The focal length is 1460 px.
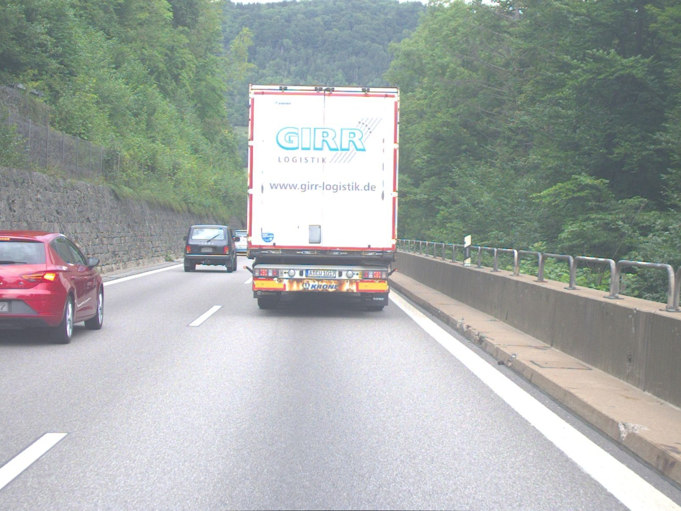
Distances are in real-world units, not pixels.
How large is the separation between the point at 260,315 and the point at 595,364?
418 inches

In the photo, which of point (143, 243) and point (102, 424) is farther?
point (143, 243)

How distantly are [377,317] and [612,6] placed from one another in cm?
2426

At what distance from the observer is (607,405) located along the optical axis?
11.8 meters

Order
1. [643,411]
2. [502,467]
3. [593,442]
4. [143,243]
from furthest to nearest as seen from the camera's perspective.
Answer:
[143,243] > [643,411] > [593,442] > [502,467]

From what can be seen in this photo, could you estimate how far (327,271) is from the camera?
24.4m

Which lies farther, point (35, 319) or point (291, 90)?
point (291, 90)

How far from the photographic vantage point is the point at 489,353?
723 inches

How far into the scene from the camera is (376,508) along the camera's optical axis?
26.4ft

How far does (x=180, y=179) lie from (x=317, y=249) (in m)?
50.0

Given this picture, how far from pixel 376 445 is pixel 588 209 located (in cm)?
4102

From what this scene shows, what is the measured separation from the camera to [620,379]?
14151 millimetres

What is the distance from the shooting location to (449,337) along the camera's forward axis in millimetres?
21104

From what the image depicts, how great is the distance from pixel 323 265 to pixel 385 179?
13.7 ft

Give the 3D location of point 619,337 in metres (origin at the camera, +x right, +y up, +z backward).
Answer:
(2.76, -0.81, -14.49)

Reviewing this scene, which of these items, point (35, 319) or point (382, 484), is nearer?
point (382, 484)

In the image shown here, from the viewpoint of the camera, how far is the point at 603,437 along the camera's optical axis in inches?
435

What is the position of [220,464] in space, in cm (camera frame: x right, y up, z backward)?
(-78, -135, -948)

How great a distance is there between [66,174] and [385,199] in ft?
58.6

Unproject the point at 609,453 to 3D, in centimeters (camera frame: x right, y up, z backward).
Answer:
(189, -137, -1023)

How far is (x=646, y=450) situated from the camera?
9.90m

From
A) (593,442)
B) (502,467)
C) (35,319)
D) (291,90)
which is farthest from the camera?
(291,90)

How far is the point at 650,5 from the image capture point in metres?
47.0
